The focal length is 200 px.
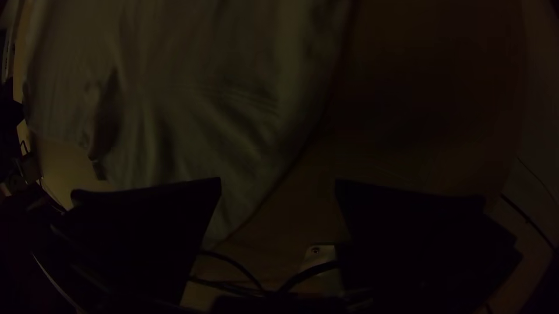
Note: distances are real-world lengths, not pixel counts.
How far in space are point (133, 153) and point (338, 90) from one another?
17.6cm

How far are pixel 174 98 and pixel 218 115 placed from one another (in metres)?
0.04

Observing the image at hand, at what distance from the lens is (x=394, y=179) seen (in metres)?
0.14

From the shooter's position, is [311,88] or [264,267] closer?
[311,88]

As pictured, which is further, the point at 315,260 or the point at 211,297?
the point at 211,297

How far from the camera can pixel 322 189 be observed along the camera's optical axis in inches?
5.68

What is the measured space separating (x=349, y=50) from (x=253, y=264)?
21.5cm

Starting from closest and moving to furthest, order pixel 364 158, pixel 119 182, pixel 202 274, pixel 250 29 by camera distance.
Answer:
pixel 250 29 → pixel 364 158 → pixel 119 182 → pixel 202 274

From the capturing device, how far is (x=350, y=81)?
12.0 cm

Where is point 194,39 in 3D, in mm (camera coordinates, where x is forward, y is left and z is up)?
(115, 56, 63)

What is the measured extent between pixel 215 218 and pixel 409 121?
0.18 metres

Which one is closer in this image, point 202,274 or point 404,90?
point 404,90

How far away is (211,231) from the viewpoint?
0.16 metres

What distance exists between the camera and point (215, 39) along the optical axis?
0.12 metres

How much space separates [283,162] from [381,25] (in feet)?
0.38

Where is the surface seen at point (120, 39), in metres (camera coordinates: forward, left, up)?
(0.114, 0.132, 0.078)

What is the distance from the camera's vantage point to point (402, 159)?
0.14 m

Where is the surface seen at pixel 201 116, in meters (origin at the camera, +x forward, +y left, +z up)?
(0.131, 0.053, 0.011)

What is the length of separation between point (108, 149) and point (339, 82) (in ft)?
0.71

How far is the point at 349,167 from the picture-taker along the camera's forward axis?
0.14 meters

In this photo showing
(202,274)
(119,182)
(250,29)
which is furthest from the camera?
(202,274)

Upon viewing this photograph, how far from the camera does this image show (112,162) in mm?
150

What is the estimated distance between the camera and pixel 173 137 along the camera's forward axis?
0.14m
